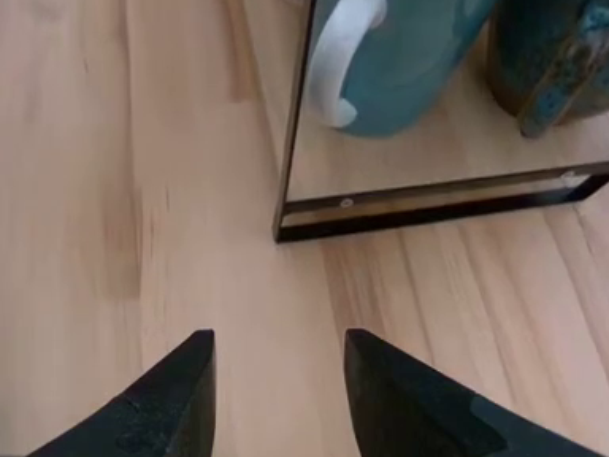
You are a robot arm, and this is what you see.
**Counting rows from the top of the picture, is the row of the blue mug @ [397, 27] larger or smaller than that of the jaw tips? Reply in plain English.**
The row number is smaller for the blue mug @ [397, 27].

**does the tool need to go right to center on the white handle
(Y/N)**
Y

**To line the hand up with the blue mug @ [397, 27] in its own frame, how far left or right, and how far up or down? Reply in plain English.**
It's 2.3 inches to the right and 2.9 inches up.

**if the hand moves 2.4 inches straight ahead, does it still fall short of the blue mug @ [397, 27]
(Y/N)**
Y

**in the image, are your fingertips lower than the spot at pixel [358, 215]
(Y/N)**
Y.

